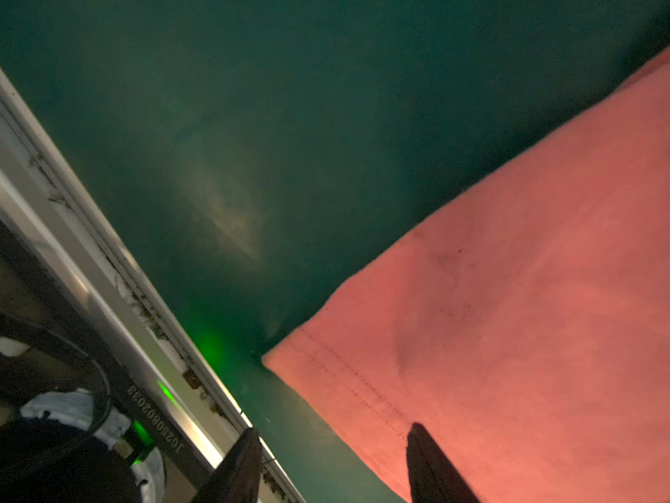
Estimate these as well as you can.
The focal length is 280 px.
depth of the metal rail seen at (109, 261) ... 0.107 meters
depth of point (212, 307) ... 0.110 meters
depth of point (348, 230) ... 0.102 meters
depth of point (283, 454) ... 0.127 meters
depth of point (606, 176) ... 0.090 meters
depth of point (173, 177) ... 0.098 meters
